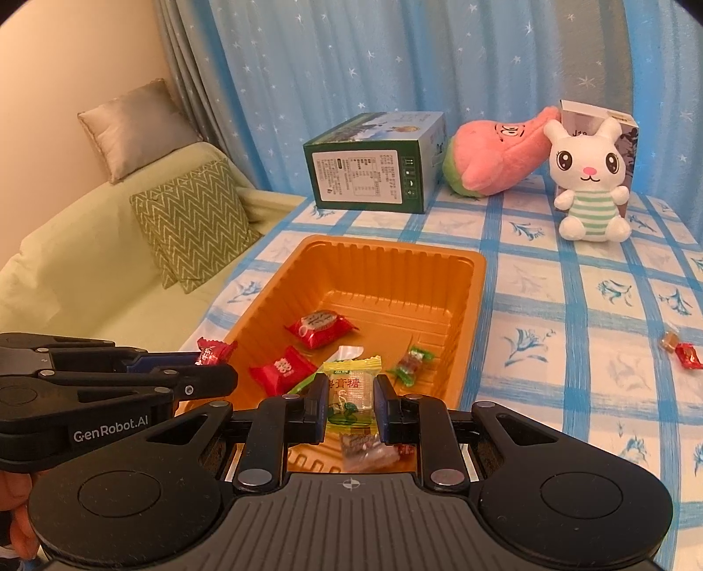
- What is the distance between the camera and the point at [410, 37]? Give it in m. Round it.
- 0.61 m
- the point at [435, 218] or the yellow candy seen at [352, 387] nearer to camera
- The yellow candy seen at [352, 387]
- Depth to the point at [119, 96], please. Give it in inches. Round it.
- 37 in
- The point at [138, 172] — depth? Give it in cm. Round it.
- 100 cm
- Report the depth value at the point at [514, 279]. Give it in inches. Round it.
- 15 in
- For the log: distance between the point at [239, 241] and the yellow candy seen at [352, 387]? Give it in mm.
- 1155 mm
